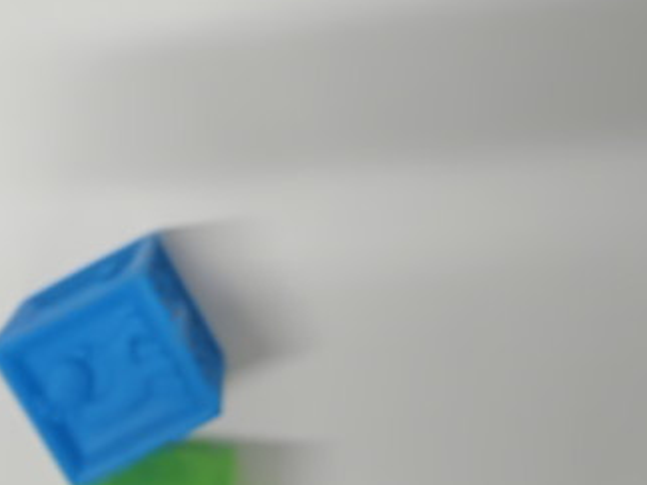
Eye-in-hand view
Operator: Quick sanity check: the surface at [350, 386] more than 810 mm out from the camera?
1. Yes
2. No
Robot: 2
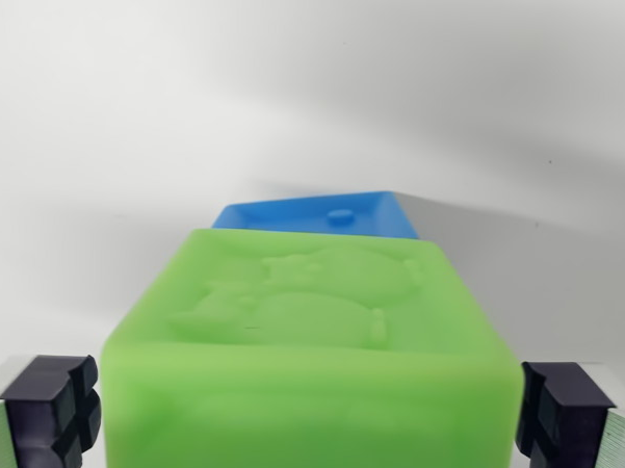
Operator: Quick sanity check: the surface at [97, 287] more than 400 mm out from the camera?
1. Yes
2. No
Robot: 2
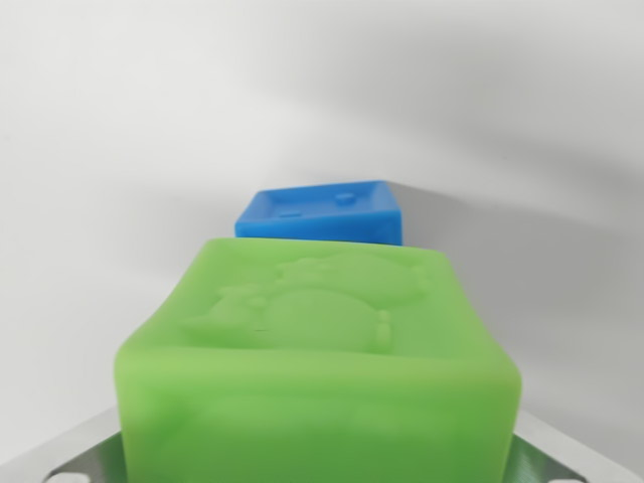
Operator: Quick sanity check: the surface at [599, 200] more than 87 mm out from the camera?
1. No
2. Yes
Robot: 2
